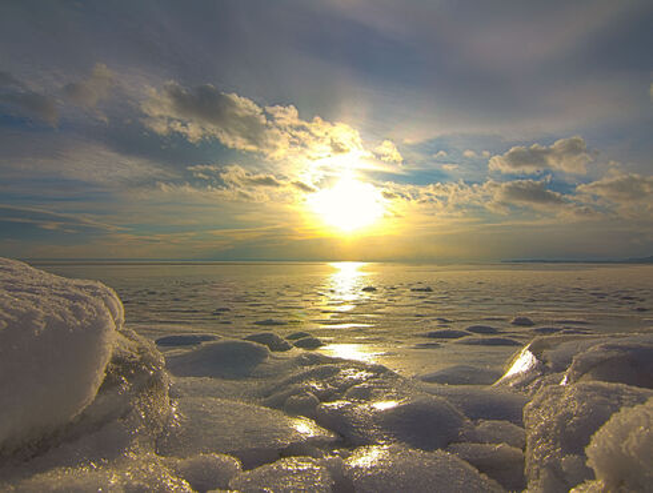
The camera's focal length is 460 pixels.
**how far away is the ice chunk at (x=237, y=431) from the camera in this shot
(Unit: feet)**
5.5

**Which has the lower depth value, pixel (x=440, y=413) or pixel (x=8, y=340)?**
pixel (x=8, y=340)

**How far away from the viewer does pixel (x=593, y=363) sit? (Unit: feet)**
6.2

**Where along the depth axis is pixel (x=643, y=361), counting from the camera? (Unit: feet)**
6.0

